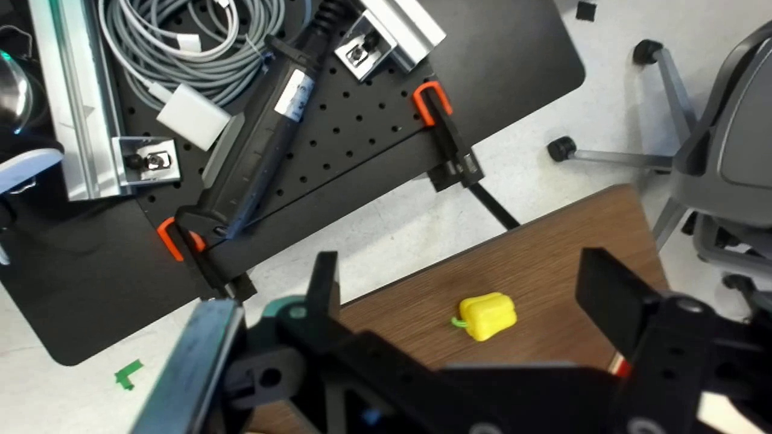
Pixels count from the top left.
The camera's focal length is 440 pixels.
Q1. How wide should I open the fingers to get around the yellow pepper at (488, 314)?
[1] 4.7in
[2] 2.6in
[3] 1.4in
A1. 2

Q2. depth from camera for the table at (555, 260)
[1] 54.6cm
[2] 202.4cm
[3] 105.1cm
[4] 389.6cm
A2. 1

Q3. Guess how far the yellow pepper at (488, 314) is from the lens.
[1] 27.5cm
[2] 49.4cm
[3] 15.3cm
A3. 2

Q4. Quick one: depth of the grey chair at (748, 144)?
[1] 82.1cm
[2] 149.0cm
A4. 1

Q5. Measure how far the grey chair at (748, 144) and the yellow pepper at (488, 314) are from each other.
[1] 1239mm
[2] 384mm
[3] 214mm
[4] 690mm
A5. 4

